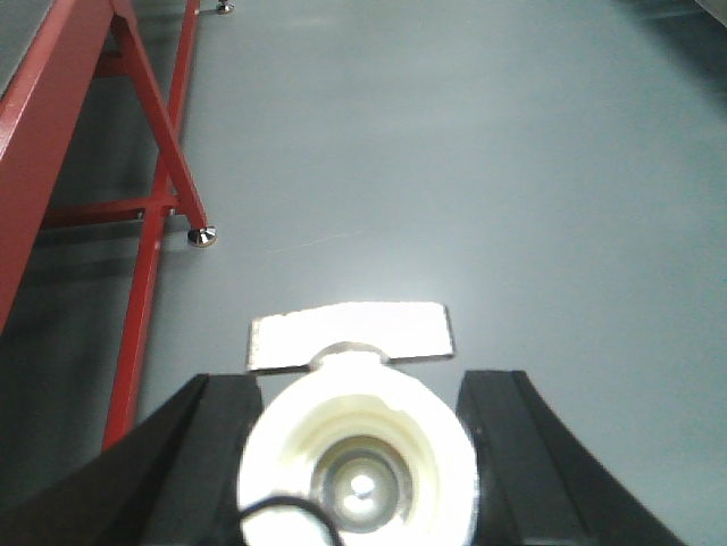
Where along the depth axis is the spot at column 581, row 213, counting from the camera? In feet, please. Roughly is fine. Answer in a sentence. The camera is 5 feet from the spot at column 581, row 213.
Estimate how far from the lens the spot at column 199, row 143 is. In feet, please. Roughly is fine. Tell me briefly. Looks like 6 feet.
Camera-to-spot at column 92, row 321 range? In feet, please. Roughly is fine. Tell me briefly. Close to 5 feet.
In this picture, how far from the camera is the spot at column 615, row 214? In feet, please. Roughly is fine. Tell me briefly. It's 5 feet away.
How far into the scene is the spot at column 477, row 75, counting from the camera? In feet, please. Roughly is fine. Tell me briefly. The depth is 7 feet.
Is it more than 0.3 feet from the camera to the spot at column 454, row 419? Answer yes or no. Yes
